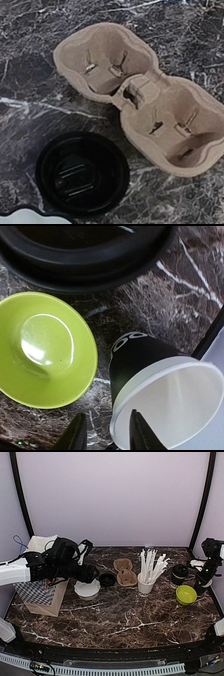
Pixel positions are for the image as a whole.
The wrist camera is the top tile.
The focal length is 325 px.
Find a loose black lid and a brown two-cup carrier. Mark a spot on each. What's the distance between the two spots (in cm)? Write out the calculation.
Loose black lid: at (81, 173), depth ≈ 31.9 cm
Brown two-cup carrier: at (148, 100), depth ≈ 32.9 cm
Difference in the image plane ≈ 9.9 cm
Depth difference = 32.9 − 31.9 = 1.0 cm
Total distance = √(difference in the image plane² + depth difference²) = √(9.9² + 1.0²) = 10.0 cm
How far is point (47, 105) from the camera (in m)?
0.363
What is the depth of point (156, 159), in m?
0.295
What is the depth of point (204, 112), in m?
0.337
